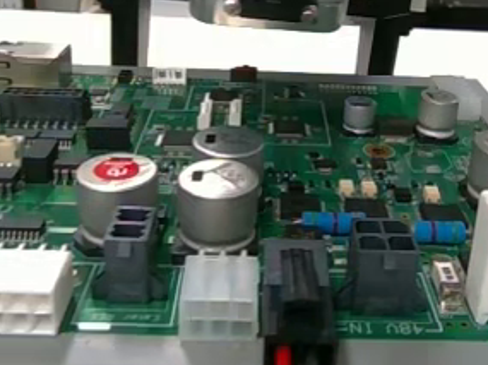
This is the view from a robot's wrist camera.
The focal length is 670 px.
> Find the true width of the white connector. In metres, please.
0.014 meters
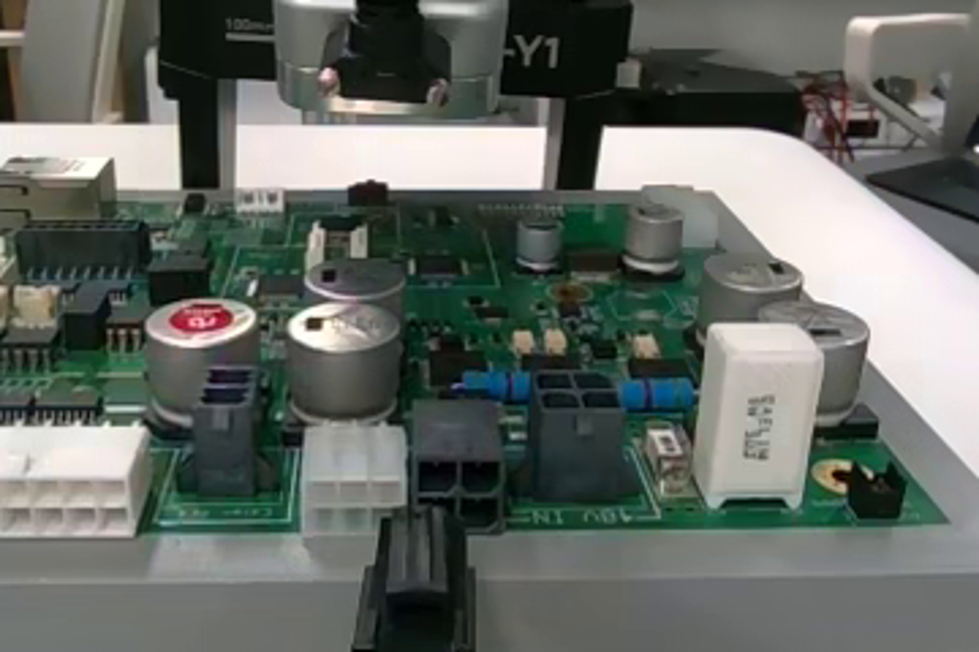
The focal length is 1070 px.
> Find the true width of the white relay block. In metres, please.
0.016 meters
